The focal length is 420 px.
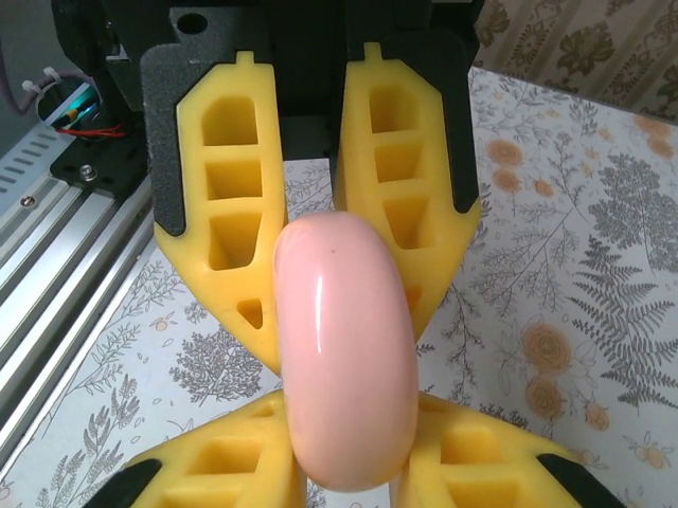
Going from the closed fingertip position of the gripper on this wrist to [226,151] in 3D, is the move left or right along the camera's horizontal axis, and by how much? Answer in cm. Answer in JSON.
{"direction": "left", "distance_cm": 2.4}

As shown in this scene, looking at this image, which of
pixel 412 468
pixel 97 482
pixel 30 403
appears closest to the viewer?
pixel 412 468

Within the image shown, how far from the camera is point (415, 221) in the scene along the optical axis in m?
0.092

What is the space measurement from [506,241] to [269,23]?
1.084ft

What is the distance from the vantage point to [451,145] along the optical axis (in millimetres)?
87

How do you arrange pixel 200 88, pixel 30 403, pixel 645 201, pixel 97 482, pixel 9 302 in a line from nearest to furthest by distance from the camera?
pixel 200 88 < pixel 97 482 < pixel 30 403 < pixel 9 302 < pixel 645 201

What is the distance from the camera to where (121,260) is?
328 mm

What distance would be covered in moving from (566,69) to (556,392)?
0.473 metres

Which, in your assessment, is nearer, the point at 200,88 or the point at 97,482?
the point at 200,88

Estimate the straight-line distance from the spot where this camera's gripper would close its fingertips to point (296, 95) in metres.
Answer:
0.087

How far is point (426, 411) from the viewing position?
0.079 metres

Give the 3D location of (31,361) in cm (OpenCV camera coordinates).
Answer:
(-21.3, 7.4, 28.0)

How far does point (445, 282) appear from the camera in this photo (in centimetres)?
8.6

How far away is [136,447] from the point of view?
0.255m

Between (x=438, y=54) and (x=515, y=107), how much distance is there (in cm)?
46.1

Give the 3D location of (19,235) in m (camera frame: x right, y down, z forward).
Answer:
(-0.253, -0.014, 0.321)

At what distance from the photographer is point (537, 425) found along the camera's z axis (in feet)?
0.960

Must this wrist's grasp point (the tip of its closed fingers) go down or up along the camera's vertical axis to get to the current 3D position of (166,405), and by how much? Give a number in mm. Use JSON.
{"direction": "down", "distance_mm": 65}

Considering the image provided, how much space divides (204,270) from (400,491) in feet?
0.168

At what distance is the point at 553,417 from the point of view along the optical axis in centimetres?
29.7

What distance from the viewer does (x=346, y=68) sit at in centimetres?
8.6

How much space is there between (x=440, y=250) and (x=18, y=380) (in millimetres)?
312

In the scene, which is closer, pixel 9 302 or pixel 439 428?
pixel 439 428

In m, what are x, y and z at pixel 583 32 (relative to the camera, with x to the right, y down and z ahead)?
(0.313, -0.288, 0.531)

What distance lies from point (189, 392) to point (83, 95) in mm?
329

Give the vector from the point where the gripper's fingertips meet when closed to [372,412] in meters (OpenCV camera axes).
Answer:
(0.003, -0.013, -0.035)

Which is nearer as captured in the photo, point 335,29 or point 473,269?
point 335,29
